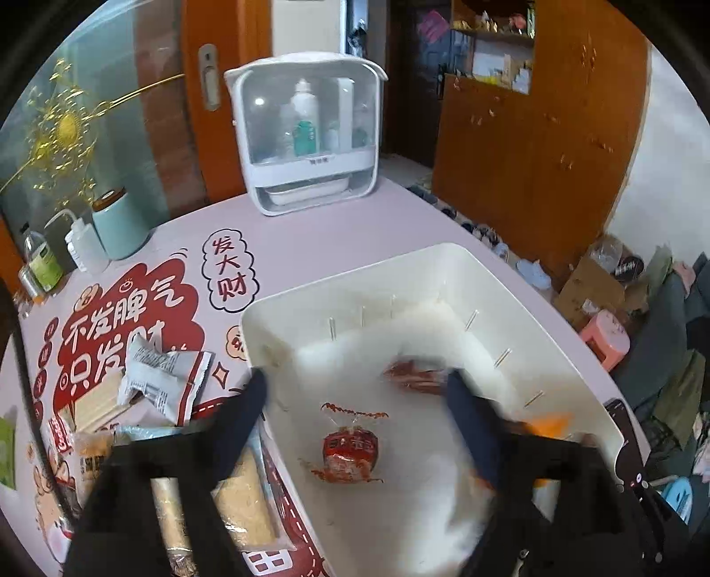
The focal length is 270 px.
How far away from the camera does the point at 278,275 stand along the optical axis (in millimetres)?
380

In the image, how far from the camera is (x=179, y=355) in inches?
10.14

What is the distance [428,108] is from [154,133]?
271.6cm

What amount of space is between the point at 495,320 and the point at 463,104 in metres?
1.905

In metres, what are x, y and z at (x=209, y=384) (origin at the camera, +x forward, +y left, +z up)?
(0.263, 0.159, -0.093)

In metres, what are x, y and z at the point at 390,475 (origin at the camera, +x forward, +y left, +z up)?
(0.206, -0.033, -0.155)

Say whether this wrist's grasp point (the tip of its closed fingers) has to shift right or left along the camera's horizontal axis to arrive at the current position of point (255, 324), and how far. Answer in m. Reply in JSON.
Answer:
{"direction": "left", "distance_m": 0.086}

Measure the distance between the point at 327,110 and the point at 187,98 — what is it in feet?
1.029

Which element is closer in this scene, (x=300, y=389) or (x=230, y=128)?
(x=300, y=389)

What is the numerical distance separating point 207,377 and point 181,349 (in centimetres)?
6.2

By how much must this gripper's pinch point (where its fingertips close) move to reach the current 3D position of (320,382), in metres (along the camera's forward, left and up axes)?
(0.139, 0.033, -0.049)

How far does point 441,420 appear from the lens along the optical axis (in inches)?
9.48

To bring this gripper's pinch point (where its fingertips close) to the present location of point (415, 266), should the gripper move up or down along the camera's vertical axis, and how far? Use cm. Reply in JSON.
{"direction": "up", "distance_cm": 7.2}

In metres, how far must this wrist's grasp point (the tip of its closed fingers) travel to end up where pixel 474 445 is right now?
0.069

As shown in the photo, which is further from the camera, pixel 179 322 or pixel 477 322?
pixel 179 322

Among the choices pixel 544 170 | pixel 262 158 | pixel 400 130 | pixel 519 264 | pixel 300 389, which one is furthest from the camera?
pixel 400 130

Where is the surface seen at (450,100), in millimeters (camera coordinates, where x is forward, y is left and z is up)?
(1484, -702, 1449)

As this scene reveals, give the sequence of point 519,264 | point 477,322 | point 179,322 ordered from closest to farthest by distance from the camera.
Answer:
1. point 477,322
2. point 179,322
3. point 519,264

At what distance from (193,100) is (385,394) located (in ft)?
2.110

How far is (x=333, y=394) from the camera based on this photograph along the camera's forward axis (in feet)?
0.855

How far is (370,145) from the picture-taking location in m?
0.452

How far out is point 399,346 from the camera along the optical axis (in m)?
0.300

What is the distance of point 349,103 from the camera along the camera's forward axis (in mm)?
378

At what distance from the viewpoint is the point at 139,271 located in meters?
0.392

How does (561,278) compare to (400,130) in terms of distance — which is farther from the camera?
(400,130)

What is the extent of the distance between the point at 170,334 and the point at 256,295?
13.5 centimetres

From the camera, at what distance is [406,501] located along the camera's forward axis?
18.8 centimetres
